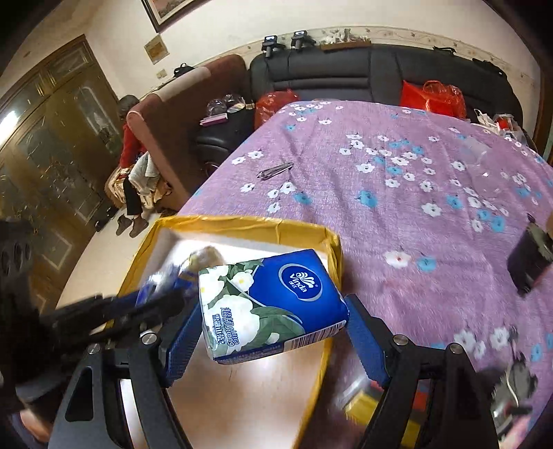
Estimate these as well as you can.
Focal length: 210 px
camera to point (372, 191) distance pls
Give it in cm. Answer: 24.1cm
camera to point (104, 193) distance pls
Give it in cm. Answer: 217.0cm
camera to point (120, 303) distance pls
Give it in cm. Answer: 12.6cm
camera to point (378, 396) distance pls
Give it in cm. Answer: 10.9cm
